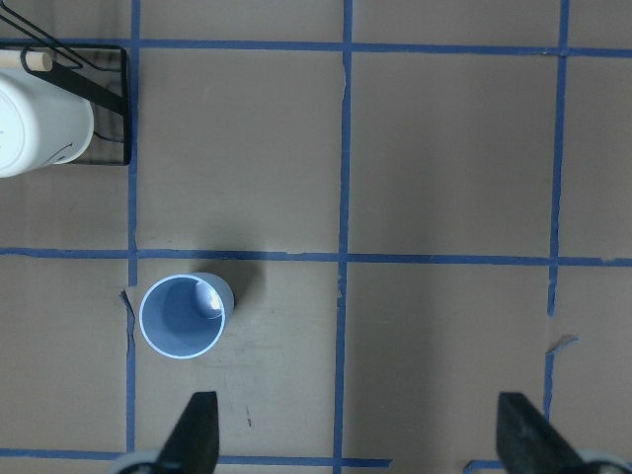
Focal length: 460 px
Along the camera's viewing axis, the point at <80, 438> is 53.6 centimetres out.
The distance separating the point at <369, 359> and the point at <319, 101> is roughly 30.2 centimetres.
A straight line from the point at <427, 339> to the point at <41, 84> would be 45.7 centimetres long.
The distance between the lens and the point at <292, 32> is 51.8 centimetres.
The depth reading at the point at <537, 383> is 52.9 centimetres.
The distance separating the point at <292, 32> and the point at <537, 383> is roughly 49.1 centimetres.
